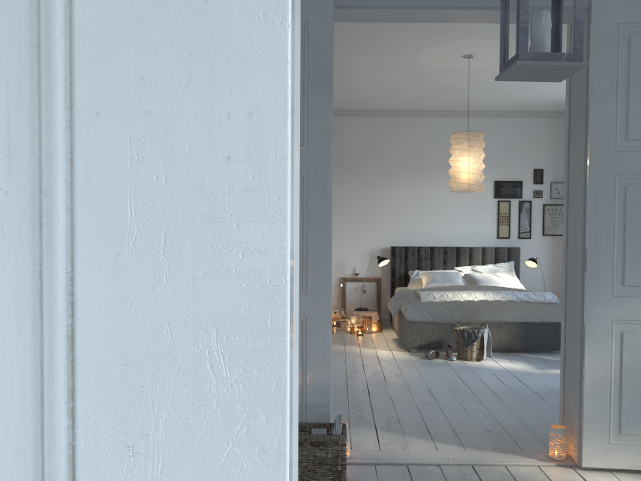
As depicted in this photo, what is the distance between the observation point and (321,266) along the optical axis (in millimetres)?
3406

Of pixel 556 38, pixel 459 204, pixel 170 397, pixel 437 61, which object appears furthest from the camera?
pixel 459 204

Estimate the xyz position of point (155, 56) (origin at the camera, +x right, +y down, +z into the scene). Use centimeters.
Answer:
(-9, -10, 39)

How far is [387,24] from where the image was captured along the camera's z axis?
5.37 m

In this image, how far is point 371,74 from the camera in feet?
23.0

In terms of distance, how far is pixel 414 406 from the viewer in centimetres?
470

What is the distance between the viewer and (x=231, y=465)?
0.39 metres

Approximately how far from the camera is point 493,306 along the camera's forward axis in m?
6.84

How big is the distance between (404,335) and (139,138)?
7.07 metres

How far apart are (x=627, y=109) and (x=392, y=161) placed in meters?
5.74

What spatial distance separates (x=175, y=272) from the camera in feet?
1.28

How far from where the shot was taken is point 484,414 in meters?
4.48

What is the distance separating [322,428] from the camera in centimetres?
341

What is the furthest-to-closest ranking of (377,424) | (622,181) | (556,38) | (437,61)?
1. (437,61)
2. (377,424)
3. (622,181)
4. (556,38)

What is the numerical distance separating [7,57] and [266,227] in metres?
0.18

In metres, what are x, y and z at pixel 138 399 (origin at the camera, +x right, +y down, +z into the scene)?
(-0.10, 0.09, 0.39)

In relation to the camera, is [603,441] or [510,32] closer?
[510,32]

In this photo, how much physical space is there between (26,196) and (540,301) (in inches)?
272

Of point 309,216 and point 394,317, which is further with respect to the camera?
point 394,317

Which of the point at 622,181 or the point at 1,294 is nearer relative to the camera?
the point at 1,294

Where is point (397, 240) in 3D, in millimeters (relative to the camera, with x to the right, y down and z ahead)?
(1013, 6, 9052)

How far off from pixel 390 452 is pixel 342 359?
2.86 meters

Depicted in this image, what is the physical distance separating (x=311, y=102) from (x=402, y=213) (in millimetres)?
5772
